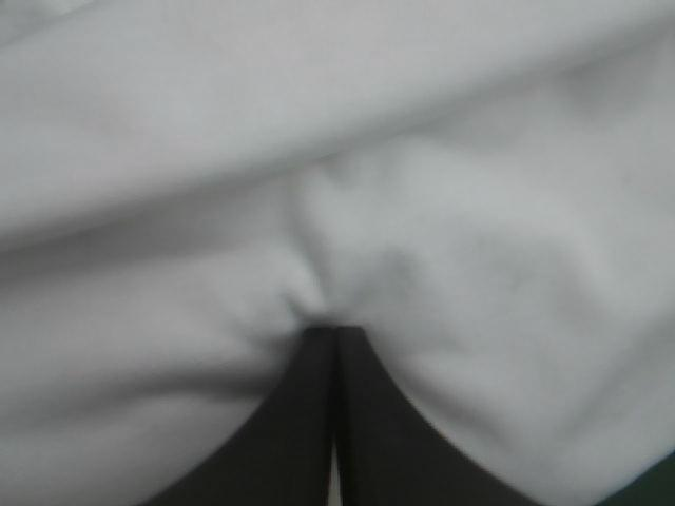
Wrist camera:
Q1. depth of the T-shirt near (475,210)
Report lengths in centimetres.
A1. roughly 12.3 centimetres

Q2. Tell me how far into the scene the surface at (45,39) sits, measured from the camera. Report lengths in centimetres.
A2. roughly 10.2 centimetres

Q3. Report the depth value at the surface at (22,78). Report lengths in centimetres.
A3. roughly 10.1 centimetres

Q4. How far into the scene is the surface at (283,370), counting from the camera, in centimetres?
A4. roughly 11.9 centimetres

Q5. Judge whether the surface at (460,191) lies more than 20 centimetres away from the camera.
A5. no

